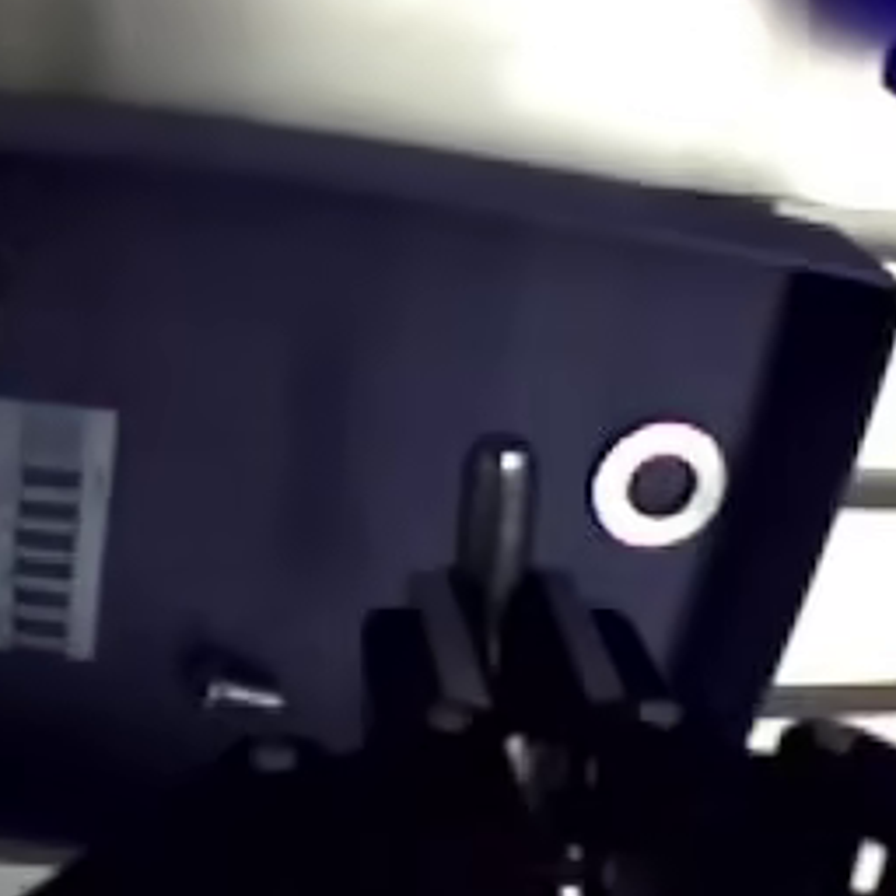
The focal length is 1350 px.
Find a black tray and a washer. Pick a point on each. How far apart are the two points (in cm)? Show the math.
Black tray: at (299, 306), depth ≈ 21.2 cm
Washer: at (666, 439), depth ≈ 22.0 cm
Gap across the image ≈ 6.6 cm
Depth gap = 22.0 - 21.2 = 0.8 cm
Distance = √(gap across the image² + depth gap²) = √(6.6² + 0.8²) = 6.6 cm
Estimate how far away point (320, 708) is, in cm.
25.0
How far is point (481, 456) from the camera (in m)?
0.17
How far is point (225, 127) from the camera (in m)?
0.20
